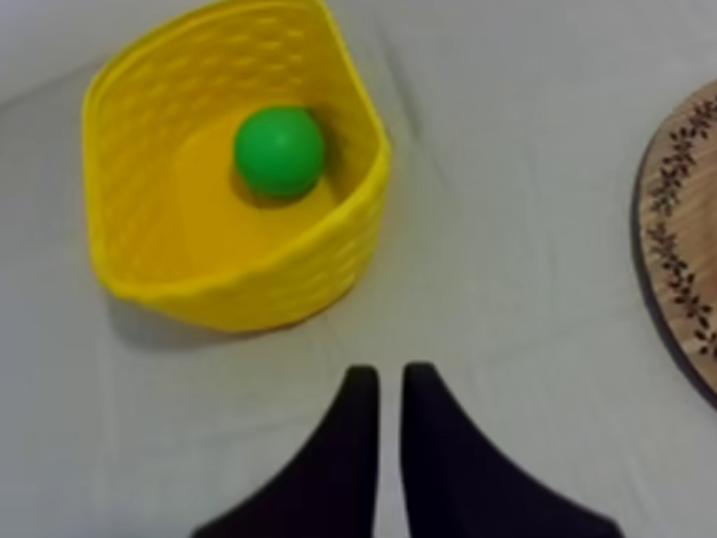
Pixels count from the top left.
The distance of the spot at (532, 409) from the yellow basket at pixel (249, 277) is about 197 millimetres.
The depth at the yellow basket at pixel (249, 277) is 342 millimetres.
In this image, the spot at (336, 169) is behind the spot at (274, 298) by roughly 96 millimetres.
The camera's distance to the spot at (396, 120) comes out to 517 millimetres.
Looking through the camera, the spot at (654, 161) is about 435 millimetres away.
